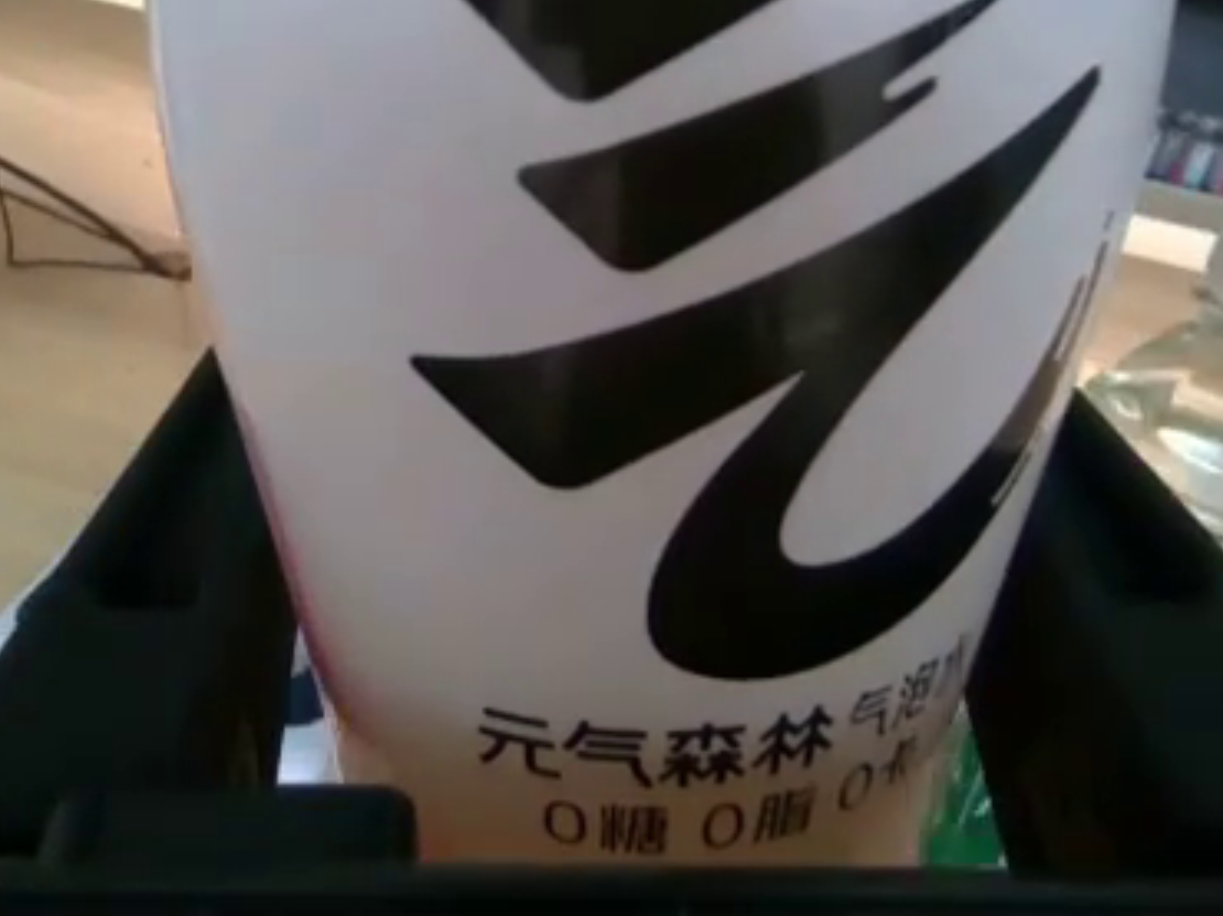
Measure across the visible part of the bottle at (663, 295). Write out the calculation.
Actual size ~ 5.7 cm
Endpoints: (213, 295), (1092, 295)
Size in pixels = 1092 - 213 = 879 px
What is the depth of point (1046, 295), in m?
0.07
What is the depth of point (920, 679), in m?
0.08
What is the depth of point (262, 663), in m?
0.09
